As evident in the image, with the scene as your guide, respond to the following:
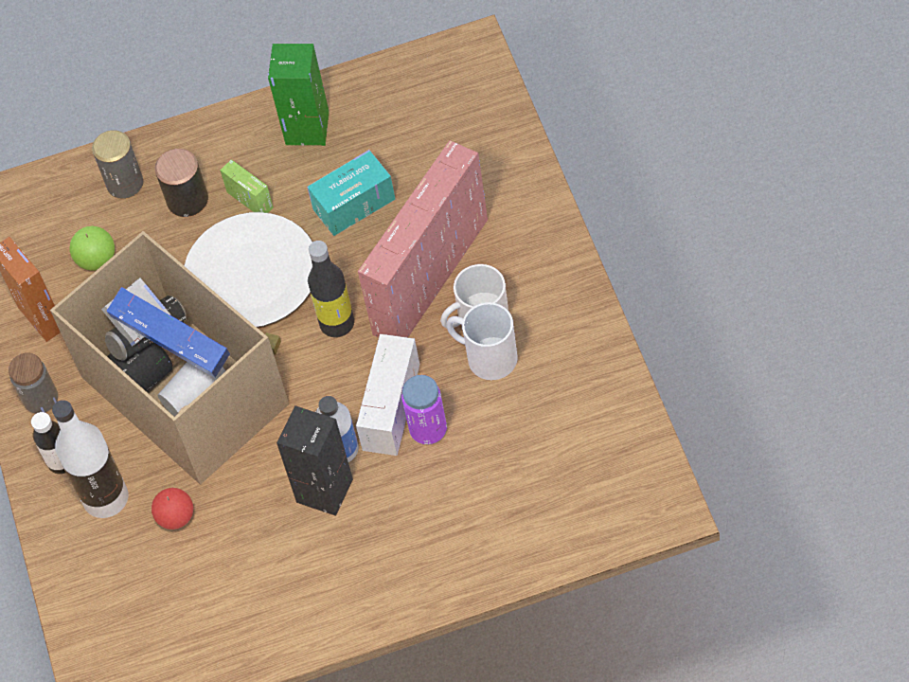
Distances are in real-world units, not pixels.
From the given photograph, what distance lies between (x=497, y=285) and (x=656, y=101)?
115.1 cm

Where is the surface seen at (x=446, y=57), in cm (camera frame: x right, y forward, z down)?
(-1.4, 417.3, -50.8)

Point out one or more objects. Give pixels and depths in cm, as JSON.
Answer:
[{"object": "box", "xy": [424, 242], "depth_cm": 377.2}]

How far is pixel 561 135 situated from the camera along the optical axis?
4.87 meters

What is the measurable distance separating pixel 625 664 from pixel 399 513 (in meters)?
0.74

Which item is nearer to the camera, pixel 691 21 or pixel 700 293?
pixel 700 293

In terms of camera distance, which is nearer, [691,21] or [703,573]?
[703,573]

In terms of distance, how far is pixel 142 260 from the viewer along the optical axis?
3818 mm

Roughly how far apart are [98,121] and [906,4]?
1.75m

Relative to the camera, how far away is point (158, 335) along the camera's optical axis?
144.93 inches

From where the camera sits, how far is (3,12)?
516.9cm

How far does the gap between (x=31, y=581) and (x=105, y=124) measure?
60.05 inches

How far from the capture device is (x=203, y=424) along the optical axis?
144.41 inches

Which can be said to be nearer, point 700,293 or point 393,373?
point 393,373

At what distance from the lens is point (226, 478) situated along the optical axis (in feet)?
12.41

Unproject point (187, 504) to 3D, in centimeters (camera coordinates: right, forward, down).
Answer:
(-42.6, 371.0, 26.0)

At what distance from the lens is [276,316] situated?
153.79 inches

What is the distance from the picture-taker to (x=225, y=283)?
3968 mm
